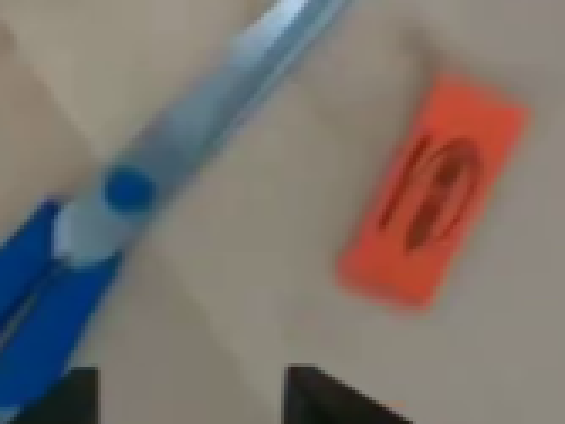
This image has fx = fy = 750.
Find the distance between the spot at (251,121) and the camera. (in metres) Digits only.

0.17

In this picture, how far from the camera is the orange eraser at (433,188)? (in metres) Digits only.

0.17

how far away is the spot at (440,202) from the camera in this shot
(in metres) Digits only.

0.17

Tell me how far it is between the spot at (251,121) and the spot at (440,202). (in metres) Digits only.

0.04

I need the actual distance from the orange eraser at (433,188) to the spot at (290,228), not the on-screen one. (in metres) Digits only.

0.03

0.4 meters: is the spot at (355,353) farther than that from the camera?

no

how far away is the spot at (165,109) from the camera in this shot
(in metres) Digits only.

0.17

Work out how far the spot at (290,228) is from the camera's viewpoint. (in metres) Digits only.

0.18

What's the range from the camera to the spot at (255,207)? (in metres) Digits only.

0.18

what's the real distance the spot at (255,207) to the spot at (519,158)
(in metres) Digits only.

0.06

